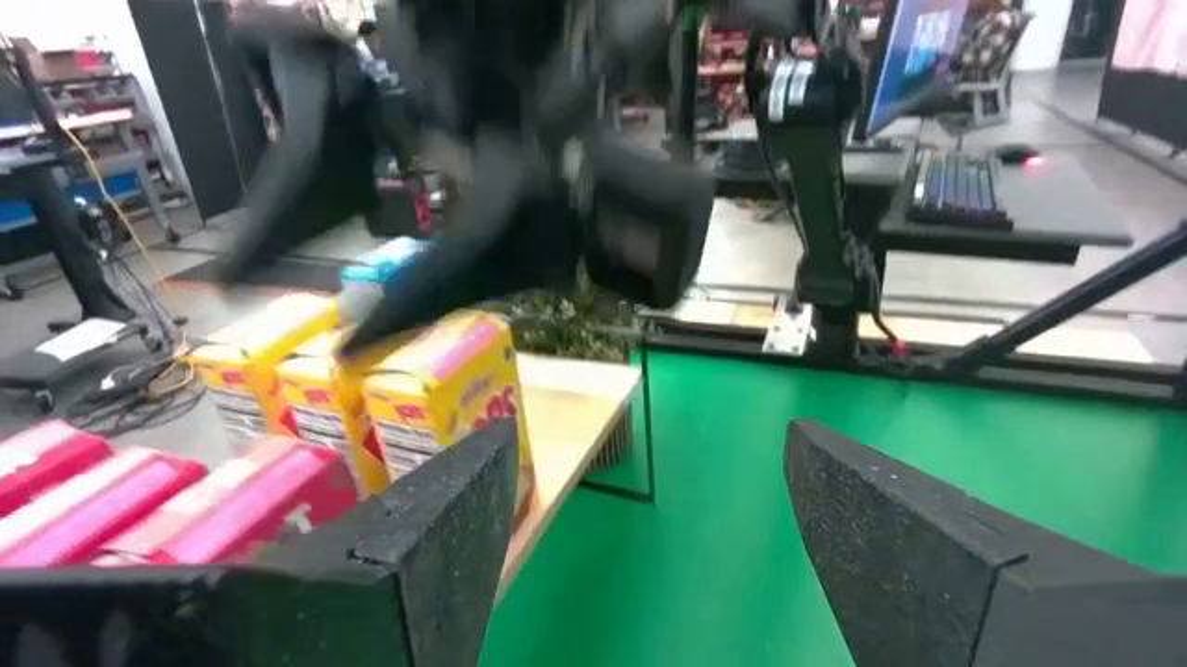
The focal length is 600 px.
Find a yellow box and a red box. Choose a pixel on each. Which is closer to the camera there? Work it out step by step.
Yellow box: at (442, 388), depth ≈ 27.3 cm
Red box: at (56, 530), depth ≈ 19.9 cm
Compare the depths: 19.9 < 27.3
Answer: red box
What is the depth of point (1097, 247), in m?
0.923
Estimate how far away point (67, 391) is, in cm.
255.3
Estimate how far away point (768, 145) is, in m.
0.534
